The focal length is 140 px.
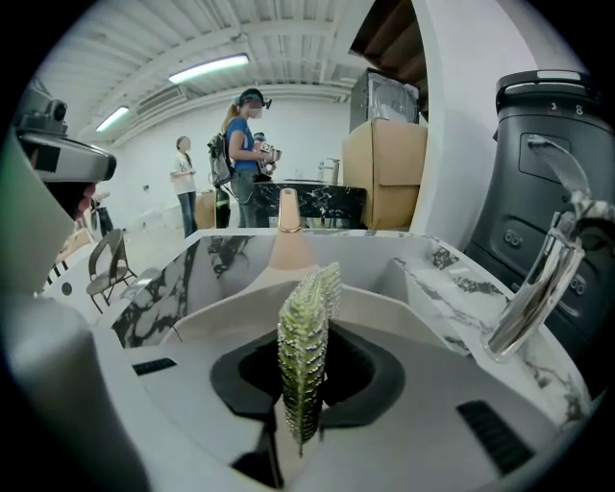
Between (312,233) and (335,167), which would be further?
(335,167)

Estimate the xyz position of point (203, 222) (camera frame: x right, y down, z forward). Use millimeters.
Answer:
(-2023, -490, 2376)

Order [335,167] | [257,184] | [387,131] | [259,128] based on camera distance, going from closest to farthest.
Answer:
[387,131], [257,184], [335,167], [259,128]

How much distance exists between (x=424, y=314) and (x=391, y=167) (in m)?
0.56

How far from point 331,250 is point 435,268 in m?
0.20

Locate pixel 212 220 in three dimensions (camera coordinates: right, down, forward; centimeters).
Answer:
(-201.5, -57.5, 266.5)

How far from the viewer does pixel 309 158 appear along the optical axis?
2806 millimetres

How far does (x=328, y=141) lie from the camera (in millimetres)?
2676

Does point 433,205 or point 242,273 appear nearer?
point 242,273

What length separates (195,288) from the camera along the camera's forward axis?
17.4 centimetres

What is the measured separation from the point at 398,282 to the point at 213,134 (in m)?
3.97

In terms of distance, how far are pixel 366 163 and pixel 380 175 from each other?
0.345 ft

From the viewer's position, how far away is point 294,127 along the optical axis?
2491 mm

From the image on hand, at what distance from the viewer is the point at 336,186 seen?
0.63m

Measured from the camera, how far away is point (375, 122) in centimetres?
42.5

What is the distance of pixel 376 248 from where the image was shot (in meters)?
0.24

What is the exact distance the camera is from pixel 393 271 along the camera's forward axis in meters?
0.25
